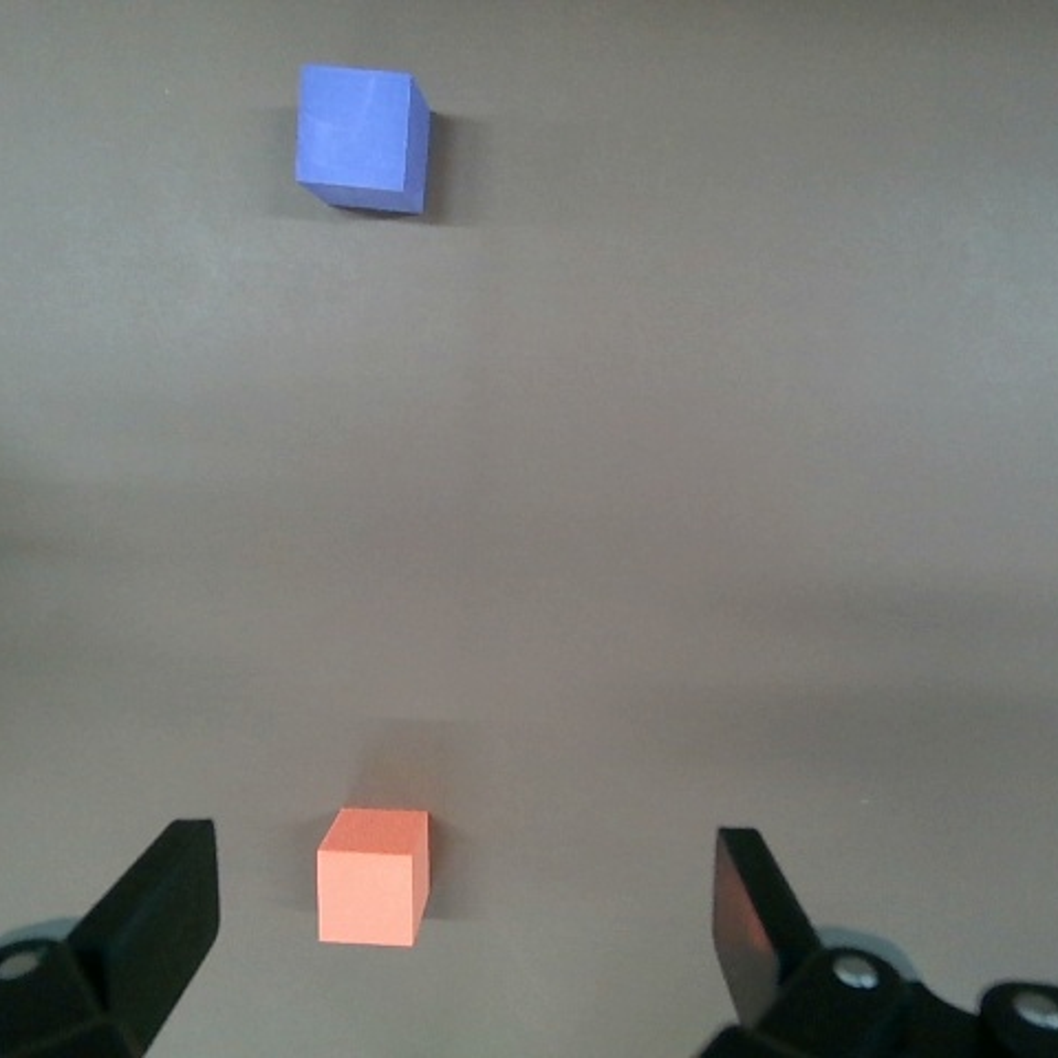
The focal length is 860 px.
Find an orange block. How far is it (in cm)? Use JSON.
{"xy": [373, 878], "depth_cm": 53.1}
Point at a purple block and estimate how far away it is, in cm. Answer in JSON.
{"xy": [358, 135], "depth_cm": 45.1}
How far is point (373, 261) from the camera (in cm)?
52.3
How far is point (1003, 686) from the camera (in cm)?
55.1
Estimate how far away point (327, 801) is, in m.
0.58
